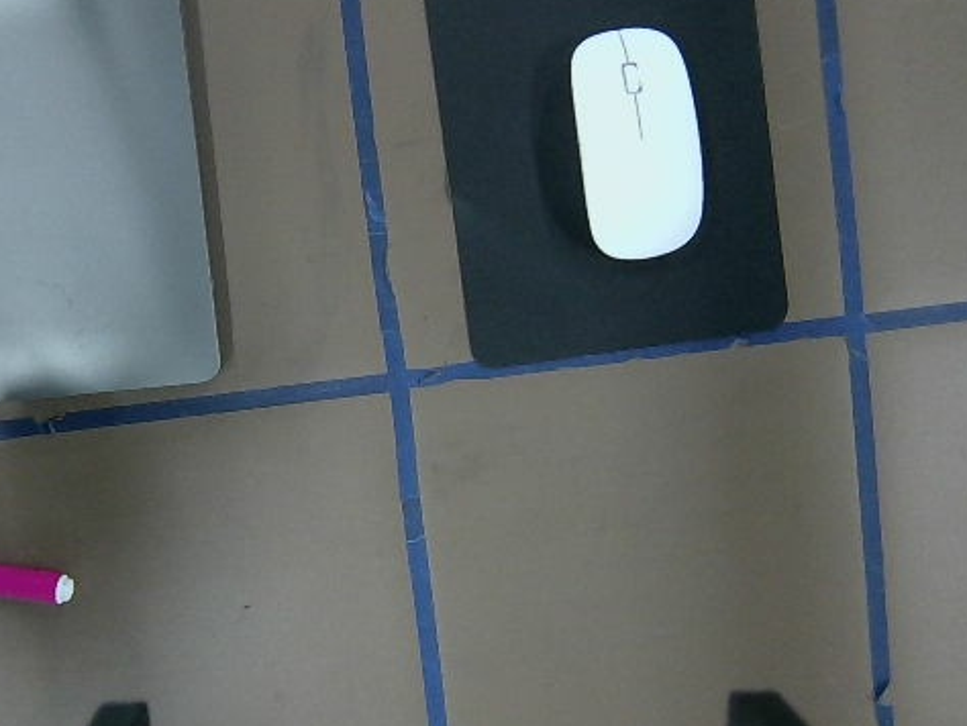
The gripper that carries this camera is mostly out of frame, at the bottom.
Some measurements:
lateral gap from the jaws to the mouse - 11.8 cm to the right.
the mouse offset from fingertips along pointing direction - 31.9 cm.
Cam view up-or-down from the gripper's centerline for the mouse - Up.
